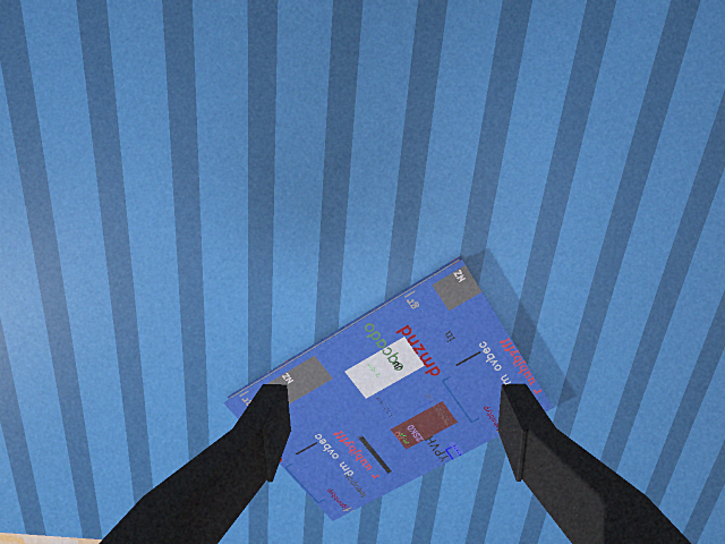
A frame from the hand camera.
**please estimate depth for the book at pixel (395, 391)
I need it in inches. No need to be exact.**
Depth: 13 inches.

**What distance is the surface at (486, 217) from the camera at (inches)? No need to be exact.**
Depth: 11 inches.

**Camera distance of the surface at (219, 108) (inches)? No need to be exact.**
Around 11 inches.

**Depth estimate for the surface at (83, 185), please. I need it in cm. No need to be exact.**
The surface at (83, 185) sits about 30 centimeters away.

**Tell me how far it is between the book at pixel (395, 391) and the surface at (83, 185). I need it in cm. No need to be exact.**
About 27 centimeters, straight-line.

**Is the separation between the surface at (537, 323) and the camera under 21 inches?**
yes

